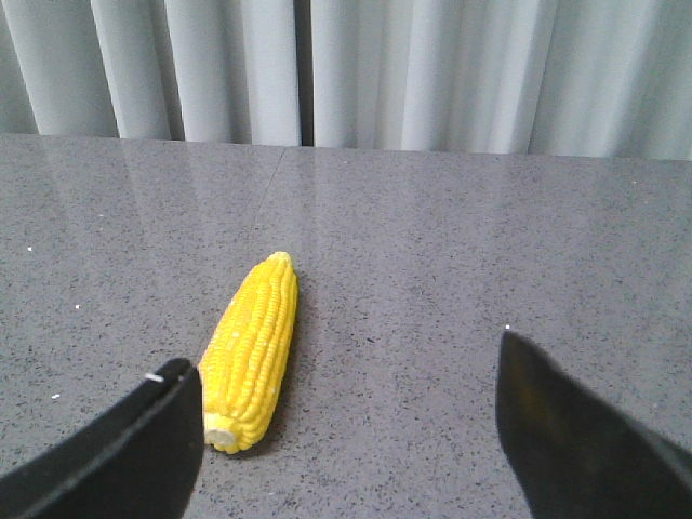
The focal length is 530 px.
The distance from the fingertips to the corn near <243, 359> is 0.209 metres.
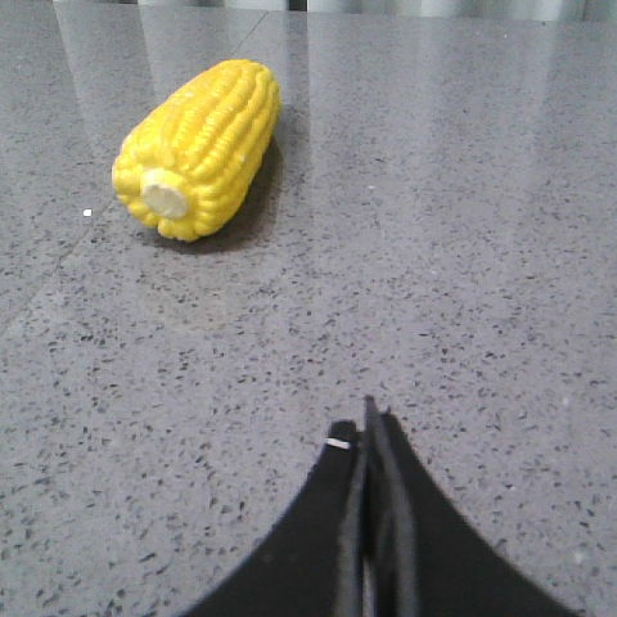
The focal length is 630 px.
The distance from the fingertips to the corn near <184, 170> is 0.163 metres.
